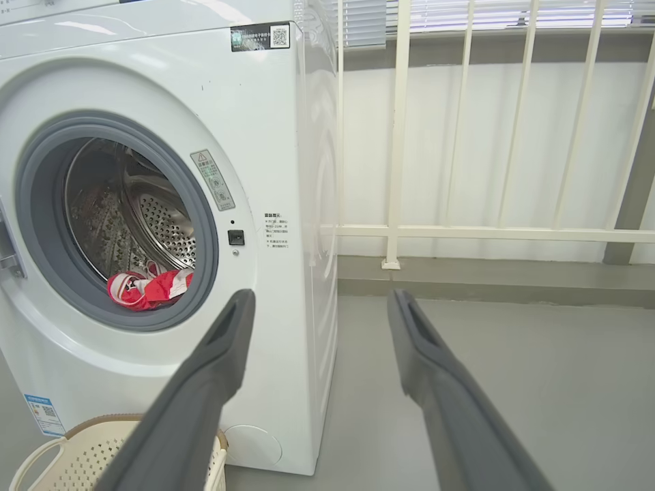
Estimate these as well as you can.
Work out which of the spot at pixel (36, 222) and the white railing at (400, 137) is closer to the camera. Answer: The spot at pixel (36, 222)
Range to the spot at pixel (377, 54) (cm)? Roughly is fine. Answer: 132 cm
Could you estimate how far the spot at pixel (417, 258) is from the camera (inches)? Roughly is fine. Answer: 62 in
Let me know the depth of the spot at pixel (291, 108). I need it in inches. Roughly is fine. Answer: 16 in
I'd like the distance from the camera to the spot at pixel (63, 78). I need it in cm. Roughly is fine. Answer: 44 cm
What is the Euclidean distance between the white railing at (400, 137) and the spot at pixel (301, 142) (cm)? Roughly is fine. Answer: 97 cm
